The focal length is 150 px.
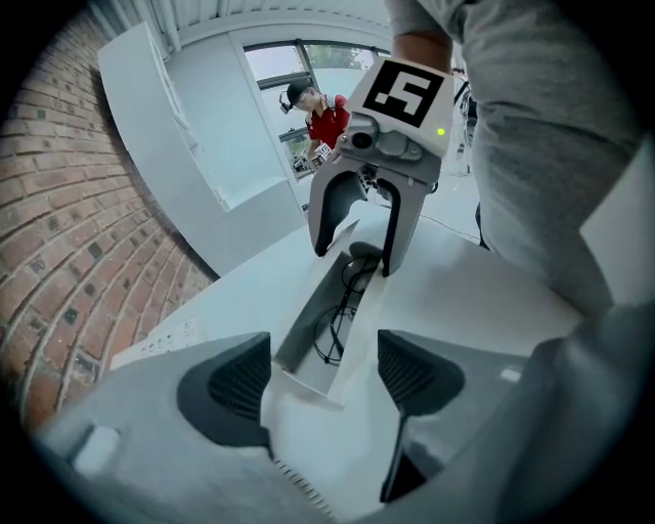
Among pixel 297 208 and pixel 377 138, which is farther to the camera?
pixel 297 208

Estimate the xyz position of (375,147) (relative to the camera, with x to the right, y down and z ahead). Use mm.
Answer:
(45, -105, 124)

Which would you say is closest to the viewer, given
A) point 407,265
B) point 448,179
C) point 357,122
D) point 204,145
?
point 357,122

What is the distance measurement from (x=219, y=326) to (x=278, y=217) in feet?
2.331

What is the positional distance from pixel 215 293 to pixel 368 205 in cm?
35.6

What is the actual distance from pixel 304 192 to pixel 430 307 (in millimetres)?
2304

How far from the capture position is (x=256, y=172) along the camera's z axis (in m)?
1.637

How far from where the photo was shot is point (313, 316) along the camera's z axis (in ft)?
0.528

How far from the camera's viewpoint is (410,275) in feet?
0.568

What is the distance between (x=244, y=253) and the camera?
0.795 metres

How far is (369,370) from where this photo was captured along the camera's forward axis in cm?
11.5

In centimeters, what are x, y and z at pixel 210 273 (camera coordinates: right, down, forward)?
(-67.8, 8.6, 76.8)

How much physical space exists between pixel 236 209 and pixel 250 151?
1.371 metres

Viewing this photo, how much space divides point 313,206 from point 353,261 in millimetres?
90

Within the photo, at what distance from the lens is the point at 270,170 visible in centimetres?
171.8

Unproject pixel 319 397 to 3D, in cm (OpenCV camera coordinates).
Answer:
(-0.7, 12.1, 10.8)

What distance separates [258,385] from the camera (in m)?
0.067

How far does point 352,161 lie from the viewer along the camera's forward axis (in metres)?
0.142

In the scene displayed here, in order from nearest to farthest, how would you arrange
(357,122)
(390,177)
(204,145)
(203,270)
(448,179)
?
1. (357,122)
2. (390,177)
3. (203,270)
4. (204,145)
5. (448,179)

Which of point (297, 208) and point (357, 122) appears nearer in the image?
point (357, 122)

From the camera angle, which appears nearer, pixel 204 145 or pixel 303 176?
pixel 204 145

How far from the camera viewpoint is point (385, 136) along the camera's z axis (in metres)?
0.115

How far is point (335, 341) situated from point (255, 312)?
0.121m
